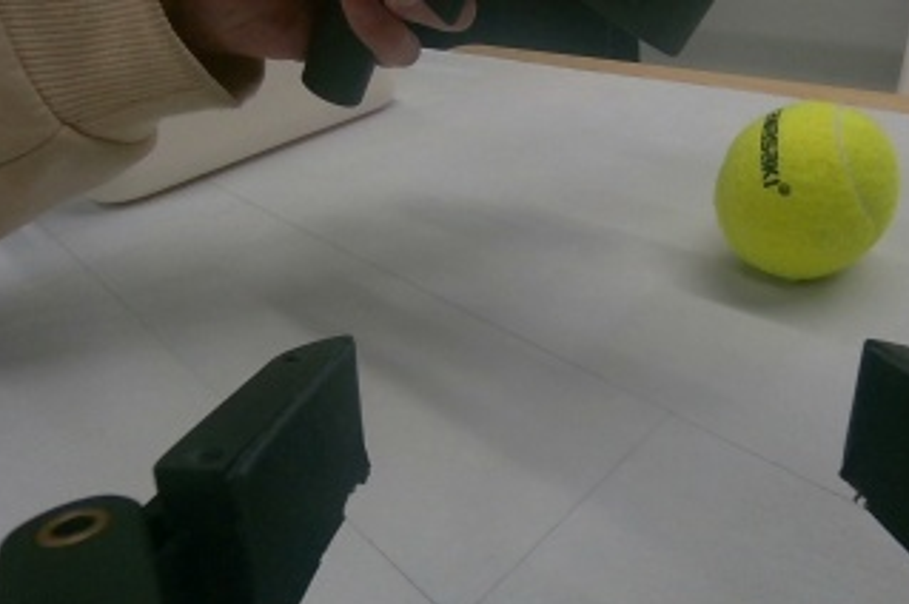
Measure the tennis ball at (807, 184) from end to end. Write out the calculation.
True size ~ 6.3 cm
Opposite edges: (807, 103), (807, 277)
Size in the image = 277 - 103 = 174 px
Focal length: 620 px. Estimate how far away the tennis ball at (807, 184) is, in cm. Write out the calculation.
Distance from the camera = focal length * true size / size in the image = 620 * 6.3 / 174 = 22.4 cm
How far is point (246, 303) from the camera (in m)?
0.281
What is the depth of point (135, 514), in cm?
6.4
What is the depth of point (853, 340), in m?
0.220
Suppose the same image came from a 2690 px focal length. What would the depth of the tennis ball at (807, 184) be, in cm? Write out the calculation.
Distance from the camera = focal length * true size / size in the image = 2690 * 6.3 / 174 = 97.4 cm
